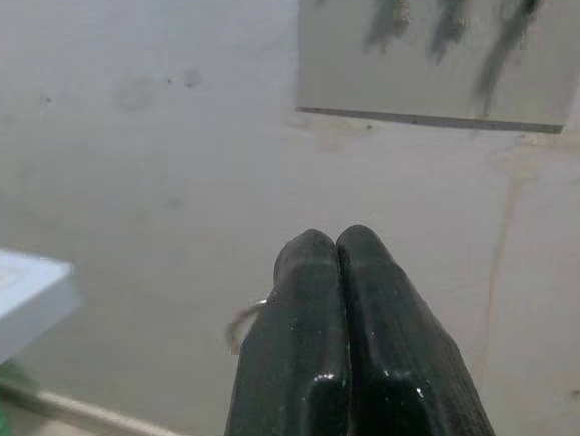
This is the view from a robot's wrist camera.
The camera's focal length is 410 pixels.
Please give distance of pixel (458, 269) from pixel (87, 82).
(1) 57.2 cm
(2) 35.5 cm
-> (1) 57.2 cm
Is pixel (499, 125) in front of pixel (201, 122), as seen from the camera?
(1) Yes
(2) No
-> (1) Yes
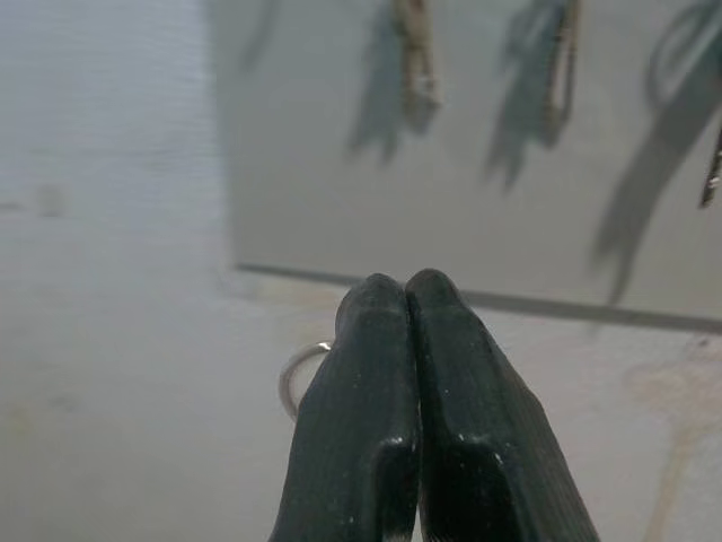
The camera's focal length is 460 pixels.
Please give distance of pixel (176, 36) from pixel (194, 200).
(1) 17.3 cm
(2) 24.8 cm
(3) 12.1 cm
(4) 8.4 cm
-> (4) 8.4 cm
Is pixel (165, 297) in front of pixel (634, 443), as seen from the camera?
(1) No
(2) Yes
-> (1) No
